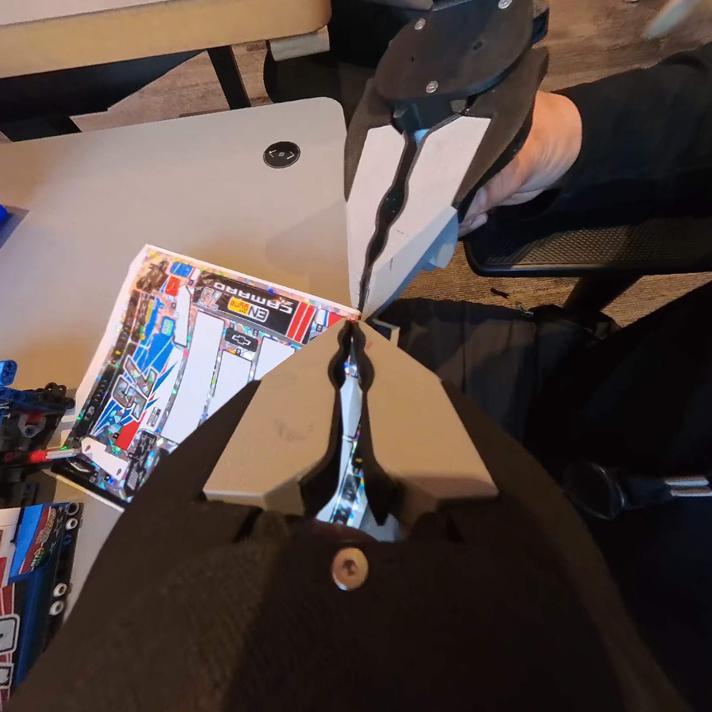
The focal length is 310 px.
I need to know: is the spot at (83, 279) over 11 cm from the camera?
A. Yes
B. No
A
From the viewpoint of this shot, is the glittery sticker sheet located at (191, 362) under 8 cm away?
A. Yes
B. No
B
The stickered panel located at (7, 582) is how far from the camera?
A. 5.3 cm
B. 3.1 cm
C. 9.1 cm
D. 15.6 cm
D
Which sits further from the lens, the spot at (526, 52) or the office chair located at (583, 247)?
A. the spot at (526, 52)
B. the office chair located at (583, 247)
B
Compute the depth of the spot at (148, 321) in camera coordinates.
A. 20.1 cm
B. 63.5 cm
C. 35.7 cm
A
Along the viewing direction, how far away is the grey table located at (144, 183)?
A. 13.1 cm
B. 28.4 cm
B
